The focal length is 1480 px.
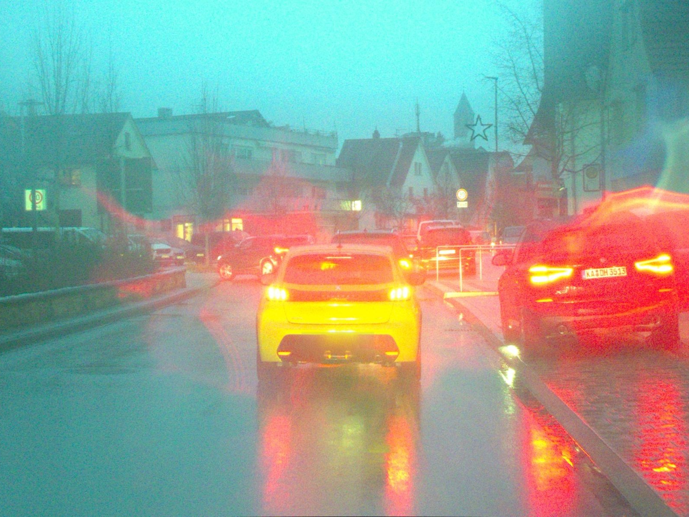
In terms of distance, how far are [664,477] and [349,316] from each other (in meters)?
5.78

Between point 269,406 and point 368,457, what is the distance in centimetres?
110

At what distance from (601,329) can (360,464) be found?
409 centimetres

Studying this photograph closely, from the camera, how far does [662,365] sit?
16.3 metres

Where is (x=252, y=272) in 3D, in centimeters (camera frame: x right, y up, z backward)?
(-91, -14, -1455)

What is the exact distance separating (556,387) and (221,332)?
338cm

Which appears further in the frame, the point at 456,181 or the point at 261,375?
the point at 456,181

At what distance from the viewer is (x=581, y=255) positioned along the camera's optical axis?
55.8 feet

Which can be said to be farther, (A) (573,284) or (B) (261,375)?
(A) (573,284)

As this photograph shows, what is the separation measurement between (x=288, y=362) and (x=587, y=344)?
18.9 ft

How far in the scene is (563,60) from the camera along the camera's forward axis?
2233cm

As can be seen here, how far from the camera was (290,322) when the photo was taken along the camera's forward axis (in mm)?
14672

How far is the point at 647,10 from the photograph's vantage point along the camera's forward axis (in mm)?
38192

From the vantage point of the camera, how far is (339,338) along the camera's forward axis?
47.6ft

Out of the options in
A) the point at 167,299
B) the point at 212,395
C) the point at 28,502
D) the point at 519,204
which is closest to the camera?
the point at 28,502

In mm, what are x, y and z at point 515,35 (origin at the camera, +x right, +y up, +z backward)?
(2557, 3311, -22091)

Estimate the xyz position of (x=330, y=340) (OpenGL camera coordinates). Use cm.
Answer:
(-13, -80, -1452)

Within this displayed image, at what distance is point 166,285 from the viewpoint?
3719 cm

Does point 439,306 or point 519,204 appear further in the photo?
point 519,204

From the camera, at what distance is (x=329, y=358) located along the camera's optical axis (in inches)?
571

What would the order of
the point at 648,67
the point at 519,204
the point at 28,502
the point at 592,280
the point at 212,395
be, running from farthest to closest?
the point at 519,204 > the point at 648,67 > the point at 592,280 > the point at 212,395 > the point at 28,502

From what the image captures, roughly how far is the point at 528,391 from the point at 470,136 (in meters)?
63.1

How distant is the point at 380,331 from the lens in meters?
14.5
